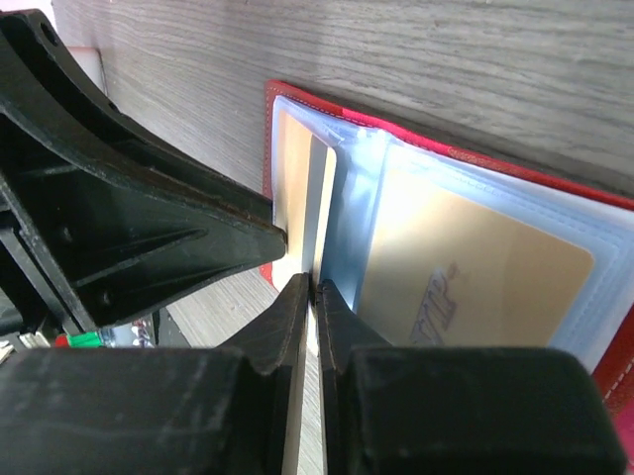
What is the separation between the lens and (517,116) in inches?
3.76

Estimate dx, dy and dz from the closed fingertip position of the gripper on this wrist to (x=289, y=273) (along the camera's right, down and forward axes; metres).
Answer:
(-0.010, -0.002, 0.023)

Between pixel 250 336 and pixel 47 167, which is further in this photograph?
pixel 47 167

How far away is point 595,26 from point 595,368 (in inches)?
2.91

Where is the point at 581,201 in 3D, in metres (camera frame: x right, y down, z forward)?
(0.057, -0.008, 0.083)

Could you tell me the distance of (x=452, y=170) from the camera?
0.338 feet

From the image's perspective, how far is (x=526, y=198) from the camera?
9.0 cm

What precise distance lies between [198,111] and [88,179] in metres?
0.127

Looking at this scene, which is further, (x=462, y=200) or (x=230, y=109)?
(x=230, y=109)

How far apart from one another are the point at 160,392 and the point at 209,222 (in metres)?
0.119

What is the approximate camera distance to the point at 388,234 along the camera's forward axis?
12.4 cm

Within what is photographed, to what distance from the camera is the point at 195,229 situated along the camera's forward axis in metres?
0.146

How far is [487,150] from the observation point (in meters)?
0.103

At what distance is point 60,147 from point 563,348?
141 mm

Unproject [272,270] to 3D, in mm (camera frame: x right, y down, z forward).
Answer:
(-23, 17, 197)

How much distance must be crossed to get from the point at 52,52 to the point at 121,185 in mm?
52

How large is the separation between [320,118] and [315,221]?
0.037 m

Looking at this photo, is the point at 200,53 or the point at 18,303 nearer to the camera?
the point at 18,303

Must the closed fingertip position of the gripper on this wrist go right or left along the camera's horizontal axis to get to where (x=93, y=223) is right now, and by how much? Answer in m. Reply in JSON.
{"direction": "left", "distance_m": 0.075}

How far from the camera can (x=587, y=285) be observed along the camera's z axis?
0.083 m

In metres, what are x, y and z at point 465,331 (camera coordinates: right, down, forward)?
(0.041, 0.026, 0.108)

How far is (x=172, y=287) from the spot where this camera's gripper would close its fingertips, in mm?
55

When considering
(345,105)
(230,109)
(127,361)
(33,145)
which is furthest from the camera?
(230,109)

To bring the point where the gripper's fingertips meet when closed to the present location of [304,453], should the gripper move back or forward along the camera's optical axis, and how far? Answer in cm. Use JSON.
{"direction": "forward", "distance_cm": 8.7}

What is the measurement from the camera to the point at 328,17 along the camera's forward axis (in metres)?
0.136

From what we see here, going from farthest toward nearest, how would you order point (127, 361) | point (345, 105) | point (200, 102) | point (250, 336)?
point (200, 102), point (345, 105), point (250, 336), point (127, 361)

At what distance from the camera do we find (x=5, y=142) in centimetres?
10.7
